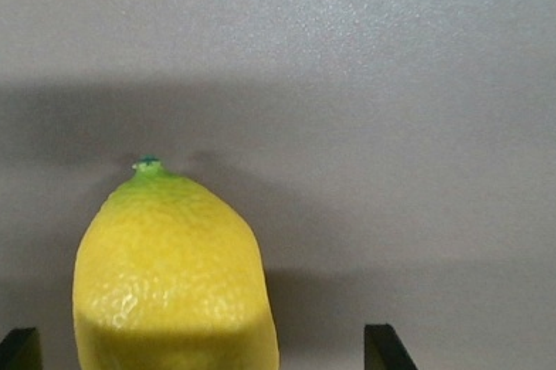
Your fingertips get to the lemon if you move the hand 8 mm to the left, 13 mm up and 13 mm back.
